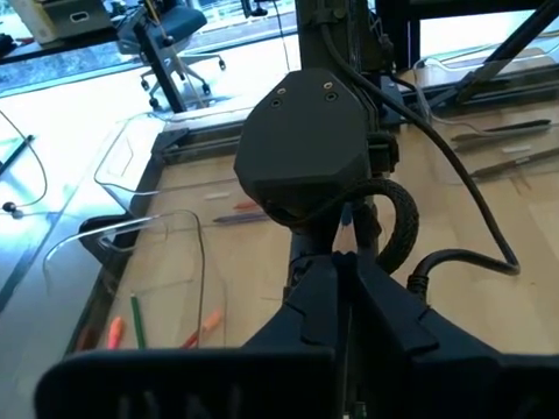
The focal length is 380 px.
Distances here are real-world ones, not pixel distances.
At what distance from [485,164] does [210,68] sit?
294.9cm

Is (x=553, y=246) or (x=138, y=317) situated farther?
(x=138, y=317)

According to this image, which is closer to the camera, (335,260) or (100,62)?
(335,260)

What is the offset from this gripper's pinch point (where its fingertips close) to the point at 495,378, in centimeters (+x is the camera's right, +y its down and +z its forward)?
(0.0, -0.4, -7.5)

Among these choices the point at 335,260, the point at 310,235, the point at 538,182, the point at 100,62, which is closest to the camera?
the point at 335,260

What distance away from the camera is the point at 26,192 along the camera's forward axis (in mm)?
2500

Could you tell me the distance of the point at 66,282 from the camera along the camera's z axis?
1.707 ft

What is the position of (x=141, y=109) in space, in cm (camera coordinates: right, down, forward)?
(-101.9, -74.1, 291.2)

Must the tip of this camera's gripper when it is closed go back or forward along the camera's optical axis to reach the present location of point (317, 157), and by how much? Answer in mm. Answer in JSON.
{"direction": "forward", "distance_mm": 50}

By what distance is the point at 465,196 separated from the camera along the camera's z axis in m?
0.467

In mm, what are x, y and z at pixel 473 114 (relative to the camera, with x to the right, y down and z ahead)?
(311, -152, 577)

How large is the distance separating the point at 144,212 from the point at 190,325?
0.230 meters

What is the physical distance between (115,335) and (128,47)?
2207 mm

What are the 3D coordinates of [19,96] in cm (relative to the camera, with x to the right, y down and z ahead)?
(-238.9, -104.7, 369.5)

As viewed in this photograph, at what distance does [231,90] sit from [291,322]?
9.408ft

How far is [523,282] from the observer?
0.368 m

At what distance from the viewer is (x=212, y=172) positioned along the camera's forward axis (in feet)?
2.079

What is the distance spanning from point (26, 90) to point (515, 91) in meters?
4.149

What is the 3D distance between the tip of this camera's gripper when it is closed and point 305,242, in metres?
0.108

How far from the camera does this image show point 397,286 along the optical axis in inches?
3.22

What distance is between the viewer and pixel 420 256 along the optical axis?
16.62 inches

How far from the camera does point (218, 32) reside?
3.227m

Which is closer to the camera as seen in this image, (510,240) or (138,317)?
(510,240)

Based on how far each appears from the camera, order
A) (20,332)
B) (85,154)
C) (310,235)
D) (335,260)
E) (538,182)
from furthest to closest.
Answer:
(85,154) > (20,332) > (538,182) > (310,235) > (335,260)

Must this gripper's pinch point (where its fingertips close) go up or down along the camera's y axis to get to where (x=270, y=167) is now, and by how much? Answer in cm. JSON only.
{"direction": "up", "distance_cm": 3.8}

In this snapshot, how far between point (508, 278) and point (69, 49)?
1.952 m

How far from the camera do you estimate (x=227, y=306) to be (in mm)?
443
